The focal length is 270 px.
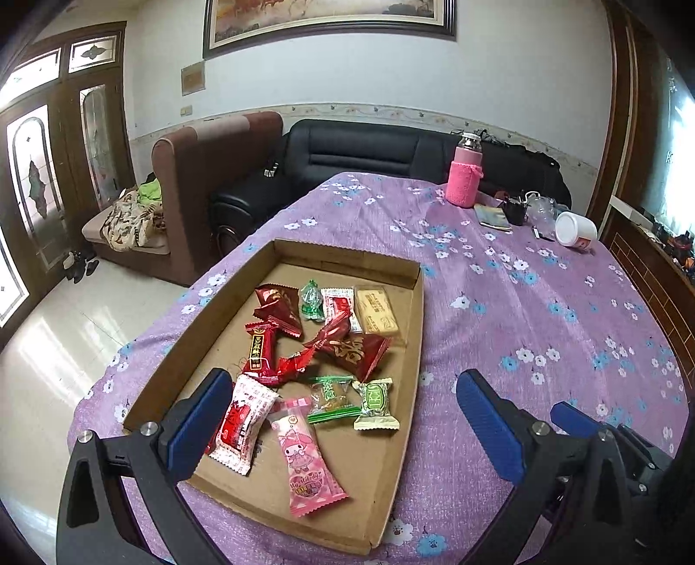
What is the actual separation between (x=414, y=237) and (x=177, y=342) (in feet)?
1.268

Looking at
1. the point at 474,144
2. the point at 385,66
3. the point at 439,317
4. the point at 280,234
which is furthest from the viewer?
the point at 385,66

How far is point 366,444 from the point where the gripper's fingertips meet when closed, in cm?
10.4

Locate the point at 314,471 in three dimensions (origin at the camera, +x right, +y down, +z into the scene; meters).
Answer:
(-0.021, 0.121, 0.151)

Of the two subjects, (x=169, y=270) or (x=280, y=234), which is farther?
(x=169, y=270)

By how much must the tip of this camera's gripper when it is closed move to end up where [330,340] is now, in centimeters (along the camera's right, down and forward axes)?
(-1.3, 0.7, 10.3)

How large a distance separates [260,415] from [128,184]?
11.042ft

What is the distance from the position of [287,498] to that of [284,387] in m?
0.099

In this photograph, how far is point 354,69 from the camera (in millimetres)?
1279

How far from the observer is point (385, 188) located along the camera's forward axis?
63.7cm

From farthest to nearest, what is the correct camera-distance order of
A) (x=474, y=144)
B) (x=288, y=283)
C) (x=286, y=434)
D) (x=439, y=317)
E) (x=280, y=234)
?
(x=474, y=144) → (x=280, y=234) → (x=288, y=283) → (x=439, y=317) → (x=286, y=434)

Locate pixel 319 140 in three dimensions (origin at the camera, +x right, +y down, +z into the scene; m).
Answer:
(-0.157, -0.927, 1.438)

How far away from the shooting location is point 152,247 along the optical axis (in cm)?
126.8

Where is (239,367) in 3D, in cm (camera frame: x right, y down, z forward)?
(-10.1, 7.1, 23.5)

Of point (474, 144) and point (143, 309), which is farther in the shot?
point (143, 309)

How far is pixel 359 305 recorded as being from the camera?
11.76 inches

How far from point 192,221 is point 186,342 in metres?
1.213

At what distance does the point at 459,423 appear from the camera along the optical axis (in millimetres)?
201

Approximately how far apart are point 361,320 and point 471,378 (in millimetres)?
195

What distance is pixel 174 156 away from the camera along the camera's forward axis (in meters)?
0.899

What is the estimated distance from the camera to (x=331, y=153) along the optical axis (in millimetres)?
1456

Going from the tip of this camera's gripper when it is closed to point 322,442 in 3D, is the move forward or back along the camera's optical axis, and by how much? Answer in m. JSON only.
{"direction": "forward", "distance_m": 0.056}

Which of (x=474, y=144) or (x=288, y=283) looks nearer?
(x=288, y=283)

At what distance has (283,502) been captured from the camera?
0.145 metres

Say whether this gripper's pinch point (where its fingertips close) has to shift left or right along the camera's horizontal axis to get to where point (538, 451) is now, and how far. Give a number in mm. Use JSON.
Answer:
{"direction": "right", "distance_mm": 56}

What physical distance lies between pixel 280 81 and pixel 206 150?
89.9cm

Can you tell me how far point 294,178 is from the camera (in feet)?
4.932
